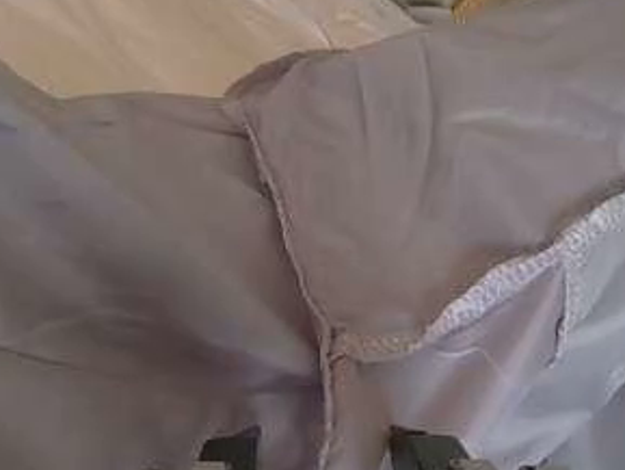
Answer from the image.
**Report the depth value at the point at (x=126, y=27). Measure in m.**
About 0.737 m.

**Quick one: depth of the point at (x=61, y=57)? Measure in m.**
About 0.592 m.

**Please compute the straight-line distance between the point at (x=126, y=27) and the point at (x=178, y=24). Measure in m.**
About 0.102 m.

